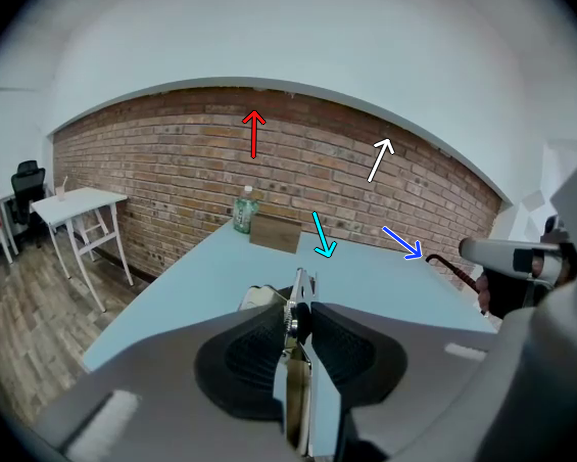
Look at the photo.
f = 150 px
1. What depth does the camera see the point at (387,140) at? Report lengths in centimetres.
62.4
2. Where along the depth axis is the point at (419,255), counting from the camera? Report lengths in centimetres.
83.3
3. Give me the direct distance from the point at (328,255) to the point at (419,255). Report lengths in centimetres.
73.4
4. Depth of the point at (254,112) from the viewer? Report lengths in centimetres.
62.4
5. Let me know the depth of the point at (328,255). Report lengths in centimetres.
63.7
